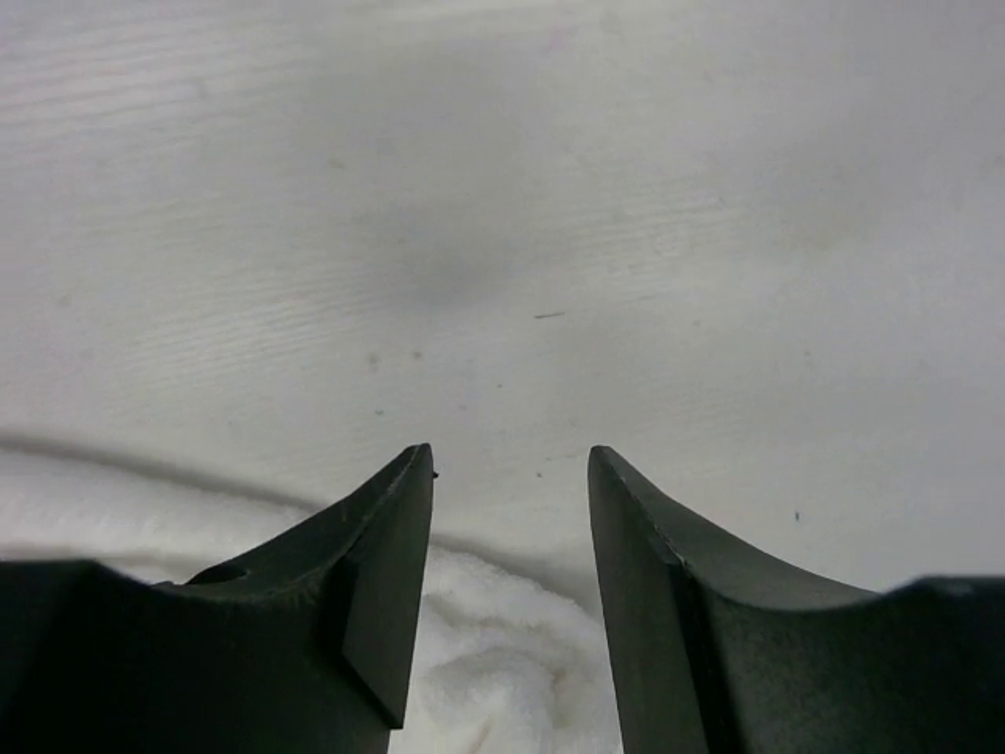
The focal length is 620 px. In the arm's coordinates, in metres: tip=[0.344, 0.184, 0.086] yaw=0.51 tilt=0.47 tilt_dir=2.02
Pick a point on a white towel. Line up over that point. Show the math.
White towel: pixel (511, 674)
Where the gripper would land: (505, 352)
Error right in the picture ≈ 0.002 m
Error up in the picture ≈ -0.166 m
Picture right, in the arm's axes = (cos(yaw), sin(yaw)) = (cos(0.51), sin(0.51)) = (0.873, 0.488)
Picture up, in the arm's axes = (-sin(yaw), cos(yaw)) = (-0.488, 0.873)
Move = error right · picture right + error up · picture up = 0.002 · (0.873, 0.488) + (-0.166) · (-0.488, 0.873) = (0.083, -0.144) m
New position = tip + move = (0.344, 0.184) + (0.083, -0.144) = (0.427, 0.040) m
Length of the move = √(0.083² + (-0.144)²) = 0.166 m
Lined up before moving (within 0.02 m)? 0.166 ≥ 0.02, so no
